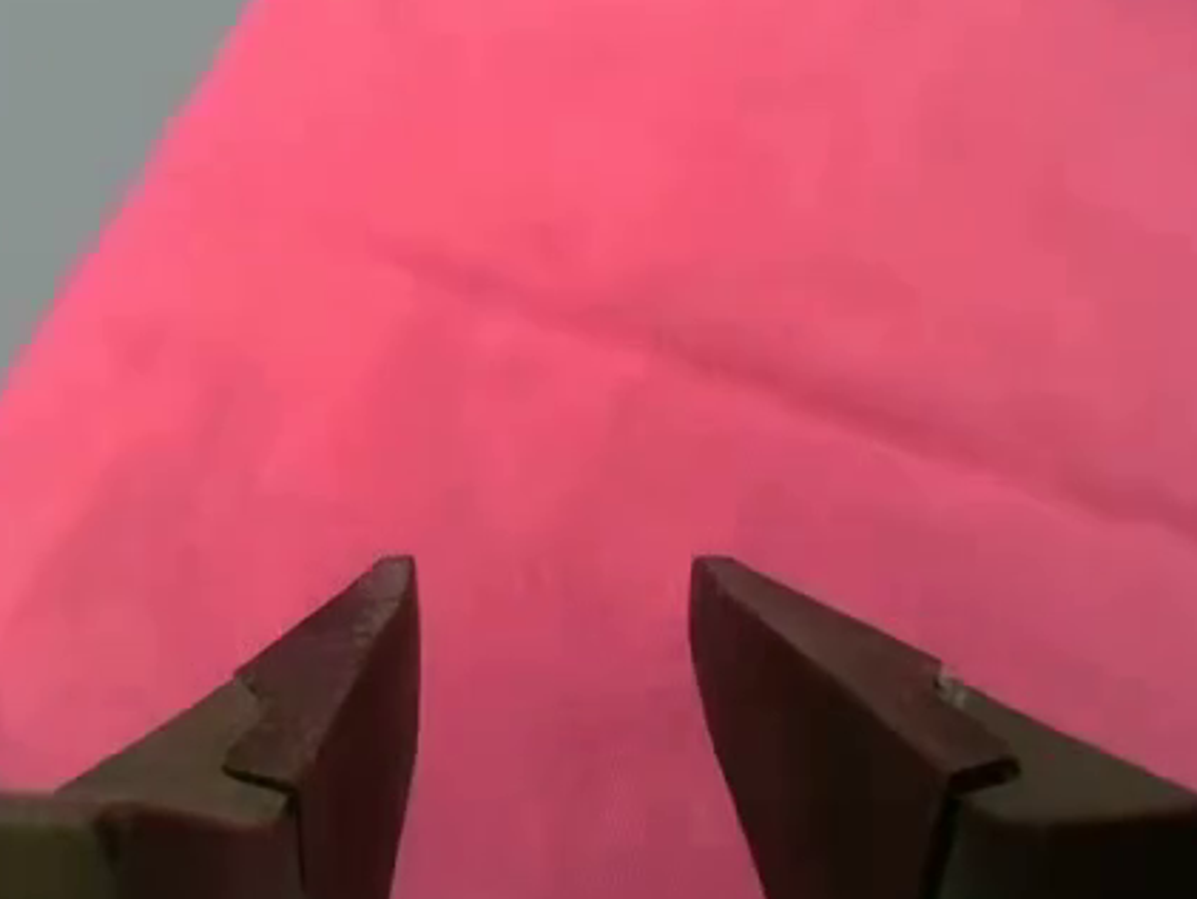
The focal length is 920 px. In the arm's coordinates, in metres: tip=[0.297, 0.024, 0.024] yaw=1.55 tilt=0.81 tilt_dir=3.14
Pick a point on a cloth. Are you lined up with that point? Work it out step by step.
Cloth: pixel (808, 251)
Spot straight below the gripper: (544, 678)
Gap right in the image: about 0.050 m
Gap up in the image: about 0.075 m
Image right, in the arm's axes = (cos(yaw), sin(yaw)) = (cos(1.55), sin(1.55)) = (0.021, 1.000)
Image up, in the arm's axes = (-sin(yaw), cos(yaw)) = (-1.000, 0.021)
Move = gap right * image right + gap up * image up = 0.050 * (0.021, 1.000) + 0.075 * (-1.000, 0.021) = (-0.074, 0.052) m
New position = tip + move = (0.297, 0.024) + (-0.074, 0.052) = (0.223, 0.076) m
Distance to move = sqrt((-0.074)^2 + 0.052^2) = 0.090 m
Lined up (within 0.02 m)? 0.090 >= 0.02, so no
